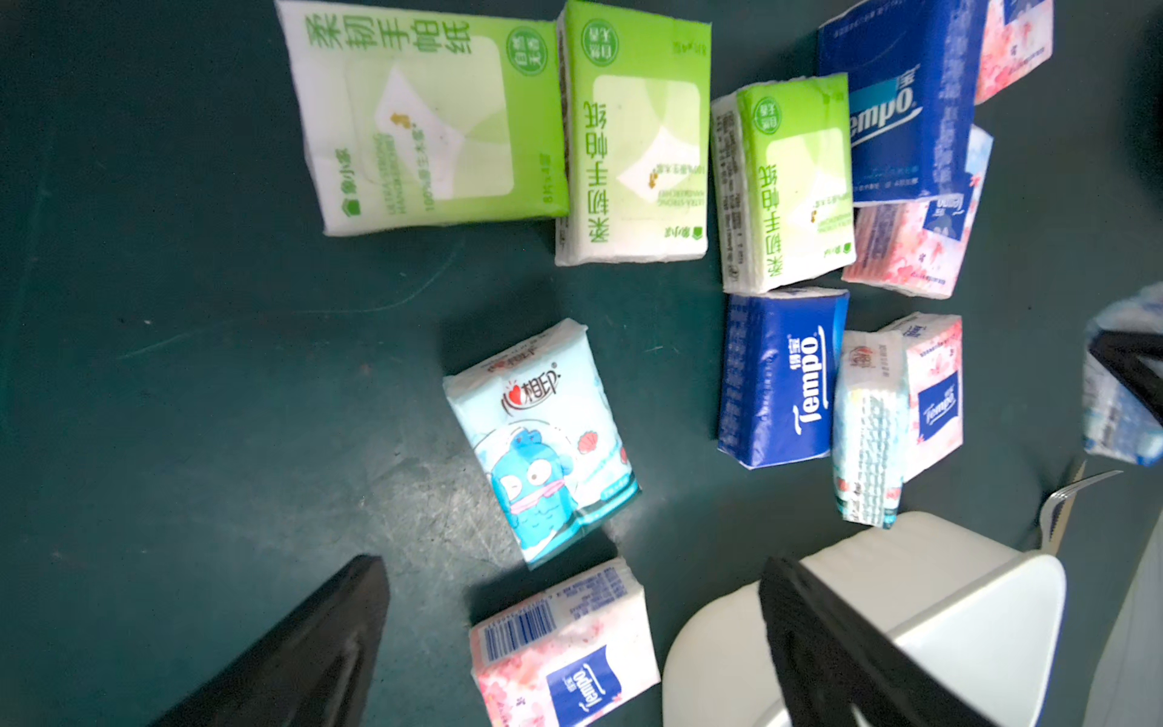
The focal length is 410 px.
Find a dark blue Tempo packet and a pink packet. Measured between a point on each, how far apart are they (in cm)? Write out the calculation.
Dark blue Tempo packet: pixel (785, 326), depth: about 17.0 cm
Pink packet: pixel (930, 331), depth: about 20.4 cm
Gap across the image: about 9.1 cm
Depth gap = 20.4 - 17.0 = 3.4 cm
Distance = sqrt(gap across the image^2 + depth gap^2) = sqrt(9.1^2 + 3.4^2) = 9.7 cm
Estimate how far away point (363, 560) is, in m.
0.091
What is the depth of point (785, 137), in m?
0.151
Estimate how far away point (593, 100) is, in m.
0.124
